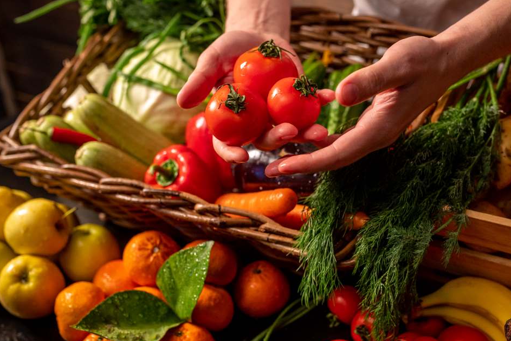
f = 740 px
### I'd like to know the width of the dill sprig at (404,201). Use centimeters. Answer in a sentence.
Width-wise, the dill sprig at (404,201) comes in at 14.0 cm.

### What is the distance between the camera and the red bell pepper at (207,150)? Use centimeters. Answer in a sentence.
The estimated depth of the red bell pepper at (207,150) from the camera is 97.1 cm.

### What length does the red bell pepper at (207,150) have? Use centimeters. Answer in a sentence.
The maximum extent of the red bell pepper at (207,150) is roughly 10.6 cm.

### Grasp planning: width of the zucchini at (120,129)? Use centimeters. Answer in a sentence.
The physical width of the zucchini at (120,129) comes out to 4.6 cm.

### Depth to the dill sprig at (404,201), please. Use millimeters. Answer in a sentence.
The dill sprig at (404,201) has a depth from the camera of 770 mm.

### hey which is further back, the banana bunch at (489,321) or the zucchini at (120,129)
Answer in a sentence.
Of the banana bunch at (489,321) and the zucchini at (120,129), the one farther from the camera is the zucchini.

